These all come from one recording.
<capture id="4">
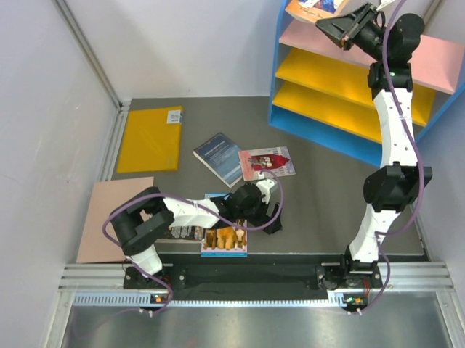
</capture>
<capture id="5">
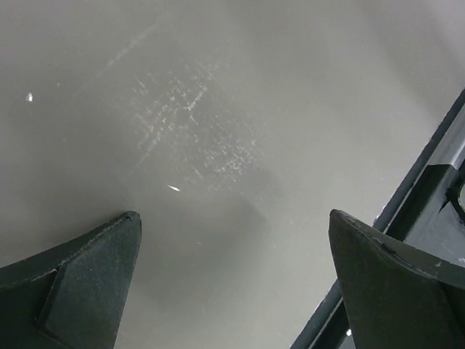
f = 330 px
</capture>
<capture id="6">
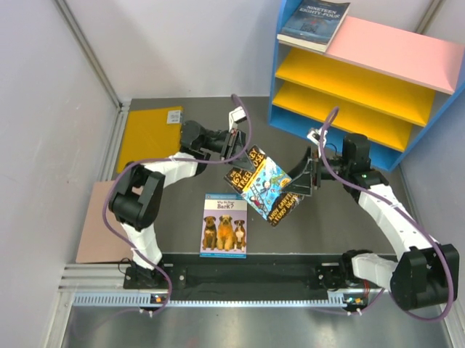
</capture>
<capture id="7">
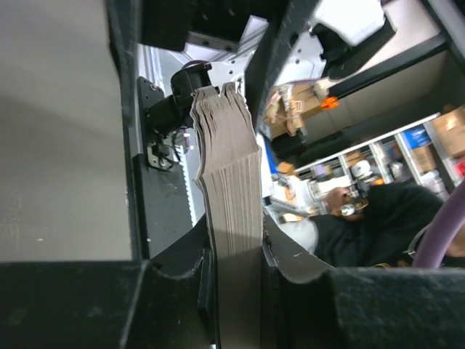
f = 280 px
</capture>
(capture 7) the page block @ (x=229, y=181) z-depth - 9.3 centimetres.
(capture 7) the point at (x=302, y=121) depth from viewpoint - 457.4 centimetres.
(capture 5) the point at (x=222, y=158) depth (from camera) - 17.0 centimetres.
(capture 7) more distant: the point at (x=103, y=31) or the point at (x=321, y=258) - The point at (x=321, y=258).
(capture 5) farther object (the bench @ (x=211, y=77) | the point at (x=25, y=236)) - The bench @ (x=211, y=77).
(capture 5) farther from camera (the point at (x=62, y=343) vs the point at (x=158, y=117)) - The point at (x=158, y=117).
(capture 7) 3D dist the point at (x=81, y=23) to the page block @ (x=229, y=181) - 54.5 centimetres.
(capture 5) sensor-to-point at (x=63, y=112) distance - 13.7 centimetres.
